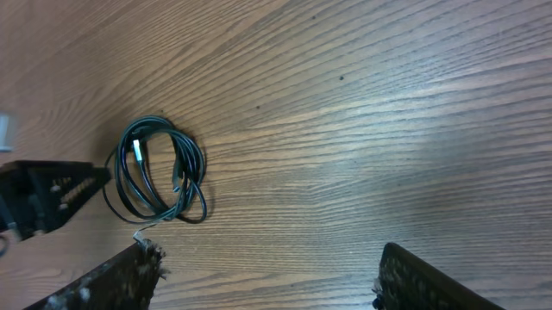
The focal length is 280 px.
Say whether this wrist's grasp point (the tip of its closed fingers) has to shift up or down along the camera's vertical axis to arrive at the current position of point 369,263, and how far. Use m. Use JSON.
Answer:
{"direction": "down", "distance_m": 0.069}

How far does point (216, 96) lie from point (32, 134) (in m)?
0.435

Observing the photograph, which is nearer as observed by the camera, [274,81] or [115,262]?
[115,262]

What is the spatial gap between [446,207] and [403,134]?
6.9 cm

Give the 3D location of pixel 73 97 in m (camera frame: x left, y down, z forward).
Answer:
(0.330, -0.093, 0.458)

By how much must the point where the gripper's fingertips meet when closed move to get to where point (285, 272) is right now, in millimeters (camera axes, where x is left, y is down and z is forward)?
(-13, 94, 206)

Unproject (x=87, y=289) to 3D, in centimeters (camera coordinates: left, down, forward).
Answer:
(4.1, 3.0, 6.2)

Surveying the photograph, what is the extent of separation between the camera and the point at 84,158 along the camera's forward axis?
452mm

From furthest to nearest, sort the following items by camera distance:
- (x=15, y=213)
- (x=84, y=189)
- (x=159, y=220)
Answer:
(x=159, y=220), (x=84, y=189), (x=15, y=213)

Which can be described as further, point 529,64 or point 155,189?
point 155,189

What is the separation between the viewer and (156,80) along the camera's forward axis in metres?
0.372

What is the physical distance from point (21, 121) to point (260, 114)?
1.732 feet

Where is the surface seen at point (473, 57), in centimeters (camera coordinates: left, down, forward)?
(-15.7, -7.6, 21.8)

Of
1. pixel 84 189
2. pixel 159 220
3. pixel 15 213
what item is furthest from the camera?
pixel 159 220

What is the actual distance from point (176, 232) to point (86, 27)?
0.350 m

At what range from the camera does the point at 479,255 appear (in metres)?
0.223

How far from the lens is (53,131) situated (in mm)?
490

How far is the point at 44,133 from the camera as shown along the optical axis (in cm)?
50.4

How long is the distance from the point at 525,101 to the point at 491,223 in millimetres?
96

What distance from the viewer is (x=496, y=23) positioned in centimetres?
21.0

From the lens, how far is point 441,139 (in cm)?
23.1

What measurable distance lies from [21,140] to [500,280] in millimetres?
758

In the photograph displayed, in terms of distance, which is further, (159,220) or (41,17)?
(41,17)

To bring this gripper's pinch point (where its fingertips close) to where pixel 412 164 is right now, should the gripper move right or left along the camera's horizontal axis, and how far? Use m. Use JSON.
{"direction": "right", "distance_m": 0.120}

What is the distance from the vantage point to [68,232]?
1.587ft

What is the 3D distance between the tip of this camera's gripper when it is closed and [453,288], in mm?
52

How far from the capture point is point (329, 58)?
268 millimetres
